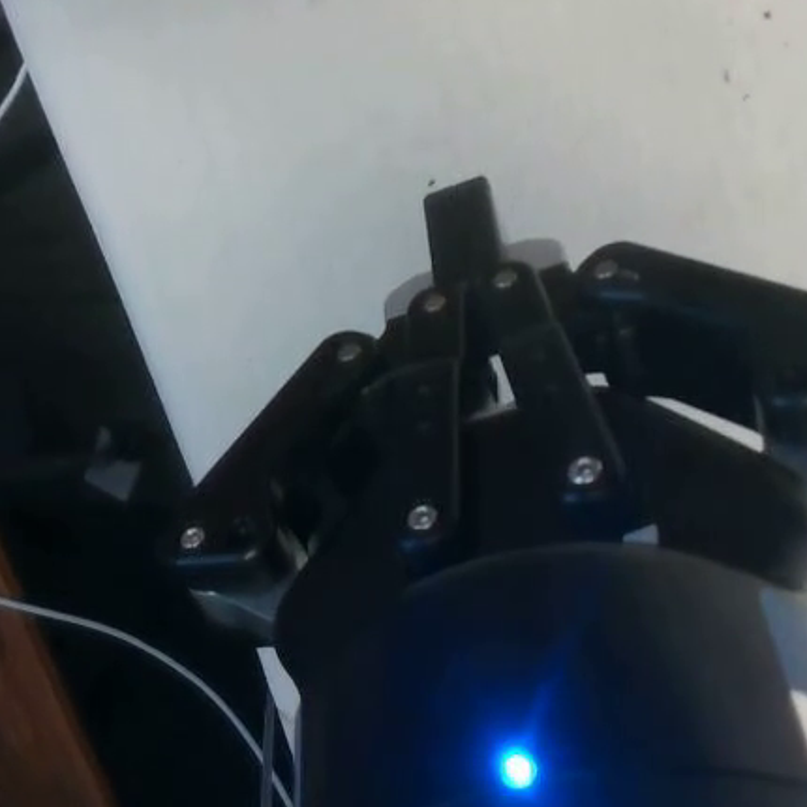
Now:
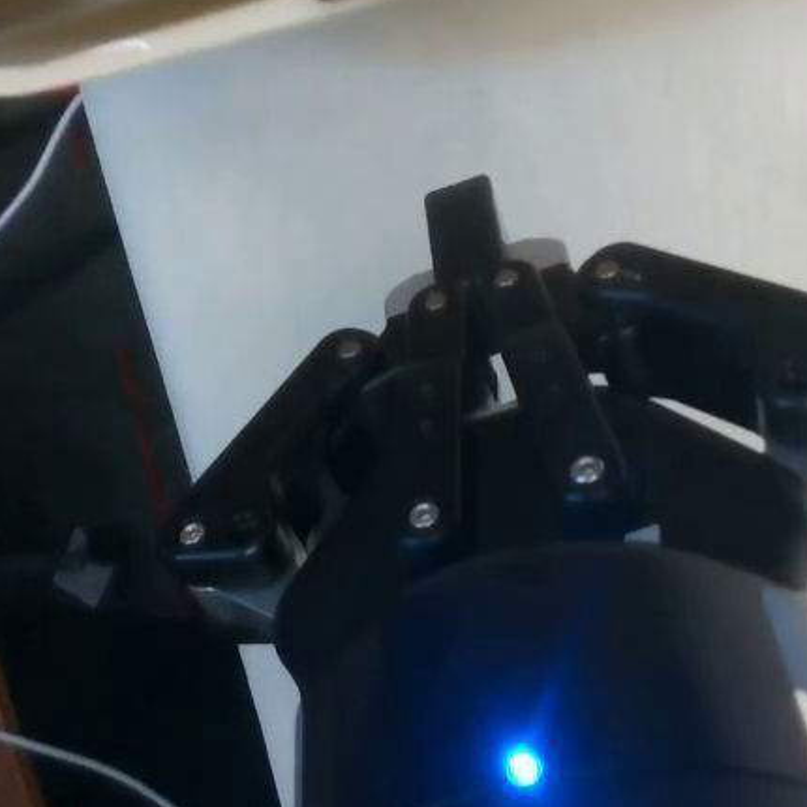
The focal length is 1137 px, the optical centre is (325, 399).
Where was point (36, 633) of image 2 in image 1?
[71, 530]
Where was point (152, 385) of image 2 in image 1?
hidden
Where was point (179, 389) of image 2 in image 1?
[115, 265]
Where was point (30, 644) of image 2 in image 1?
[67, 540]
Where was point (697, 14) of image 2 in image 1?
out of view
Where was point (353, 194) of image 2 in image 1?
[247, 64]
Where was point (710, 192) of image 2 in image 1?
[568, 38]
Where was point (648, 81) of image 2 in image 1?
out of view
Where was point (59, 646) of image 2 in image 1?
[93, 541]
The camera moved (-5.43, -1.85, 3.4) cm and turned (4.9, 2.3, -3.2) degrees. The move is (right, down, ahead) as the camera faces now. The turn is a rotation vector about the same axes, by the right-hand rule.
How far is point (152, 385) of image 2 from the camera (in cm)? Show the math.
In image 1: hidden, so can't triangulate
Estimated depth ≈ 150.8 cm
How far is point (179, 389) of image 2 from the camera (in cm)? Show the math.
In image 1: (115, 265)
Lens distortion: small
Corrected for the turn = (115, 265) rotated by (-4.9, -2.3, 3.2) degrees = (74, 349)
Shift in x = 74 - 179 = -105 px
Pixels from centre = 74 - 325 = -251 px
Depth = (focal length · move right - pixels from centre · move ahead) / shift = (1137 · (-5.43) - (-251) · 3.4) / (-105) = (-6173.91 - (-853.4)) / (-105) = -5320.51 / (-105) = 50.7 cm
